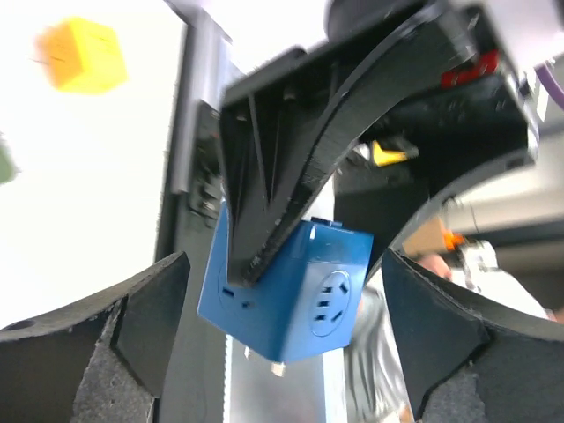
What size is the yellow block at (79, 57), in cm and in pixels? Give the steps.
Real size ≈ 7.8 cm
Edge pixels: (49, 69), (117, 43)
Size in pixels = √((117 − 49)² + (69 − 43)²) = 73 px
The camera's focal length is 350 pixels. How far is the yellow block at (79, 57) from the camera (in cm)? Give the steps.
Distance = focal length × real size / size in pixels = 350 × 7.8 / 73 = 37.4 cm
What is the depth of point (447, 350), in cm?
8.7
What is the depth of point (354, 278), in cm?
16.8
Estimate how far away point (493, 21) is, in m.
0.112
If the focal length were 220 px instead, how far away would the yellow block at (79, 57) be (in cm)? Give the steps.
Distance = focal length × real size / size in pixels = 220 × 7.8 / 73 = 23.5 cm
